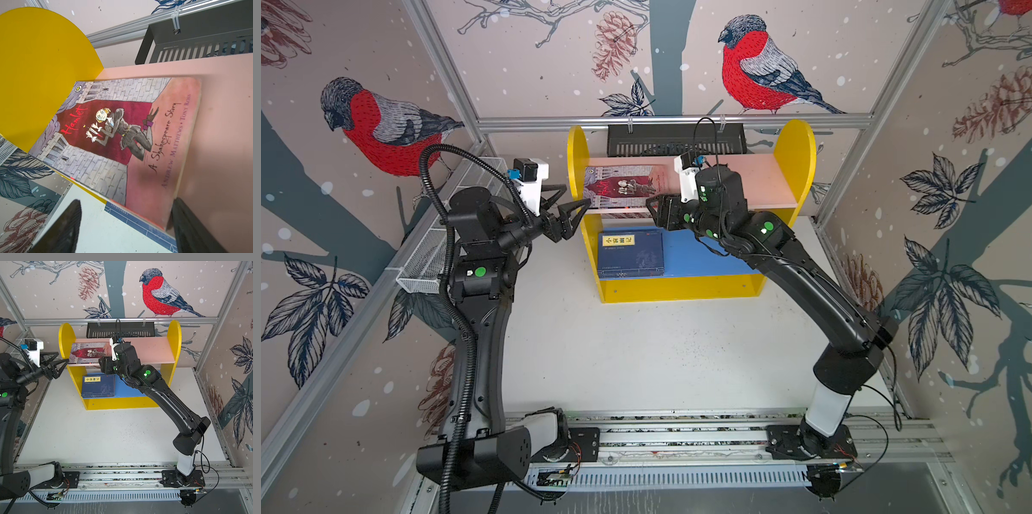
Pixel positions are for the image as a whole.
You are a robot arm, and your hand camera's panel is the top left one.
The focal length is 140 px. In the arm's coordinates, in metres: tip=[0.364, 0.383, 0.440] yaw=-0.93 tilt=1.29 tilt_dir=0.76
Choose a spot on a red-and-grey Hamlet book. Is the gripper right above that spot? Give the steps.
Red-and-grey Hamlet book: at (117, 140)
Spot straight below the gripper: (132, 212)
Gap right in the picture ≈ -0.011 m
Gap up in the picture ≈ 0.062 m
Picture right, in the arm's axes = (cos(yaw), sin(yaw)) = (cos(-0.93), sin(-0.93)) = (0.598, -0.802)
Picture up, in the arm's axes = (-sin(yaw), cos(yaw)) = (0.802, 0.598)
Move = gap right × picture right + gap up × picture up = -0.011 × (0.598, -0.802) + 0.062 × (0.802, 0.598) = (0.043, 0.046) m
Target = tip + move = (0.364, 0.383) + (0.043, 0.046) = (0.407, 0.429) m
Length of the move = √(0.043² + 0.046²) = 0.063 m
Lined up (within 0.02 m)? 0.063 ≥ 0.02, so no
